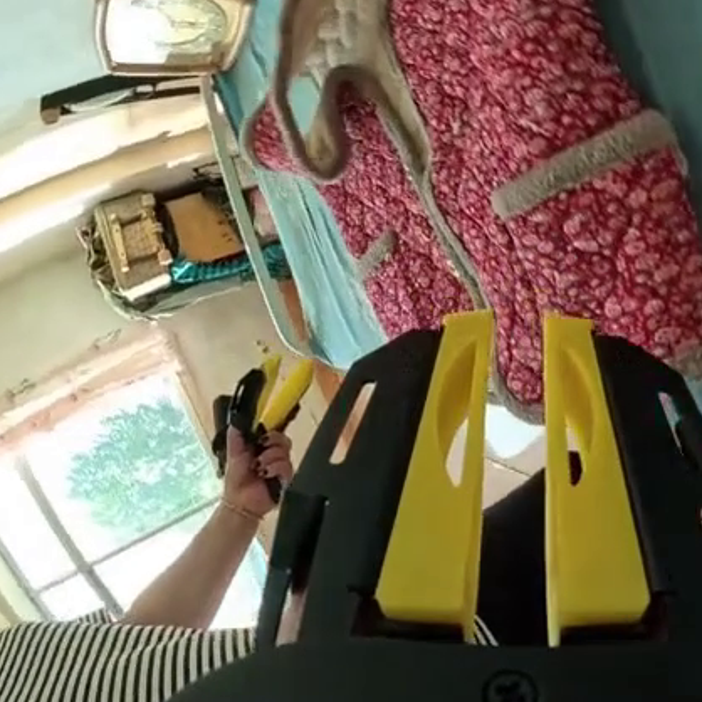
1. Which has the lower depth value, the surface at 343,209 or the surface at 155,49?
the surface at 343,209
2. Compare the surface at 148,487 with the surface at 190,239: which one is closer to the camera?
the surface at 190,239
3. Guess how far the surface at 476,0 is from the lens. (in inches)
about 11.8 inches
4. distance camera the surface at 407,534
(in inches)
about 2.8 inches
